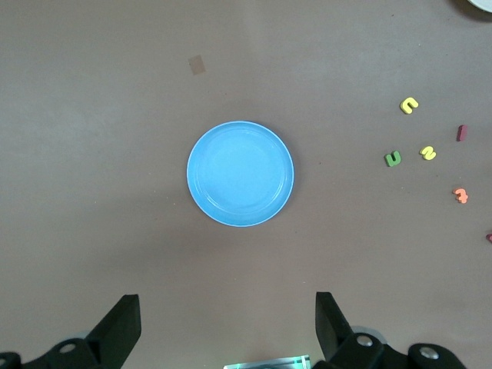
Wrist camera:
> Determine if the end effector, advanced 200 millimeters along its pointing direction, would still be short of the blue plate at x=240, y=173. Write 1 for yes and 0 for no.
1
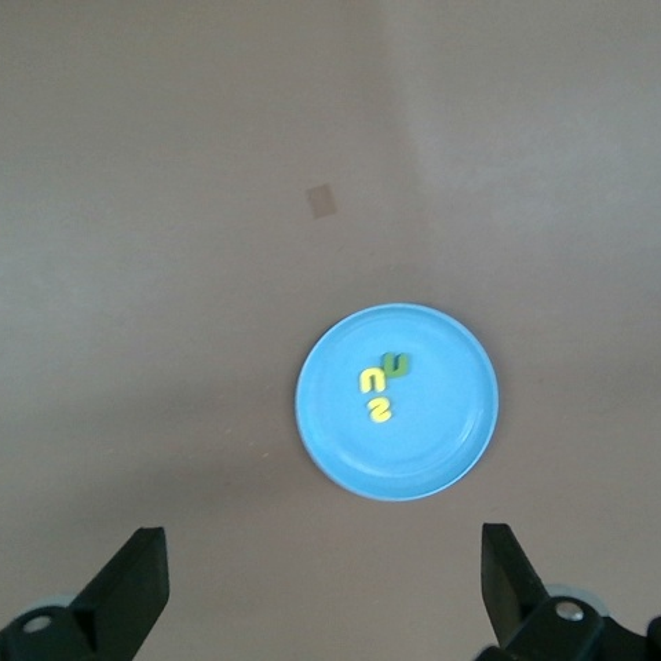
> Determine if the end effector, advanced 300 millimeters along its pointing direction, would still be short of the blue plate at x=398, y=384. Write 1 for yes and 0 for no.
1
